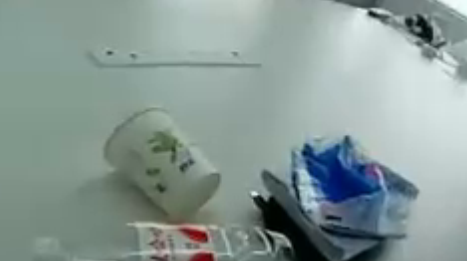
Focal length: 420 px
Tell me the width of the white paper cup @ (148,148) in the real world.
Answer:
about 5.8 cm
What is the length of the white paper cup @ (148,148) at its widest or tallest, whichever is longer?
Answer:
about 9.6 cm
